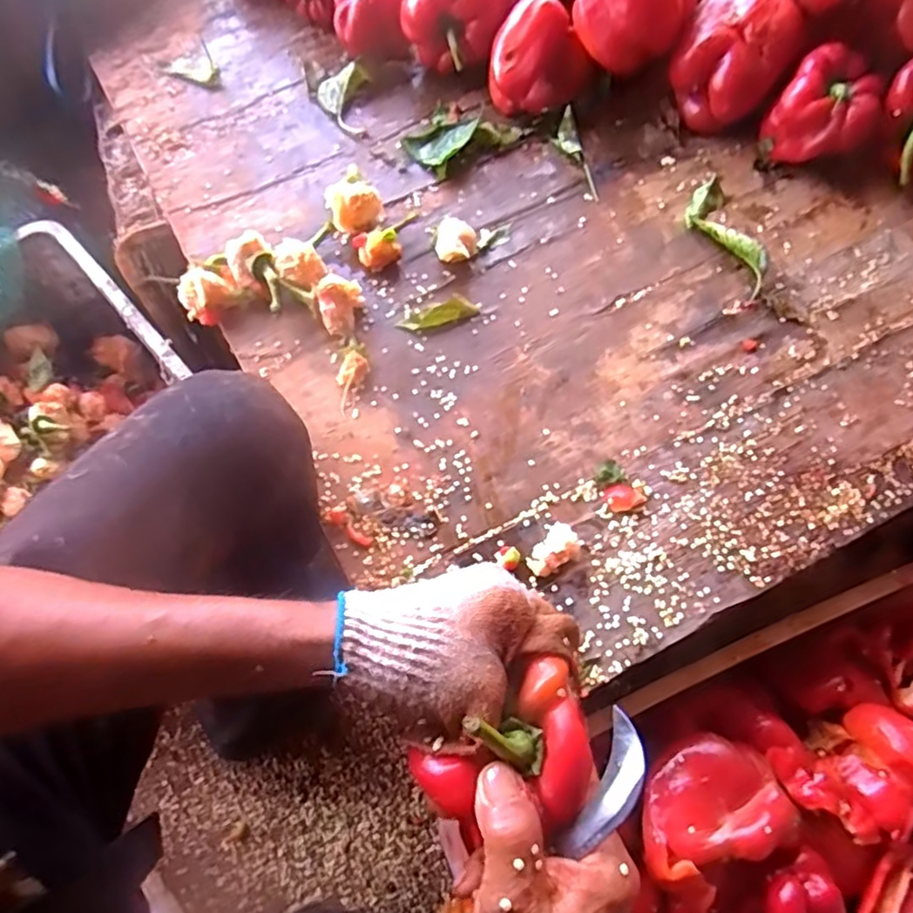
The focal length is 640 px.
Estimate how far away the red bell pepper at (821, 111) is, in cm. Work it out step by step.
Opposite edges: (763, 119), (881, 118)
Actual size ≈ 11.1 cm
Size in pixels = √((881 − 763)² + (119 − 118)²) = 118 px
Depth = focal length × actual size / size in pixels = 640 × 11.1 / 118 = 60.2 cm
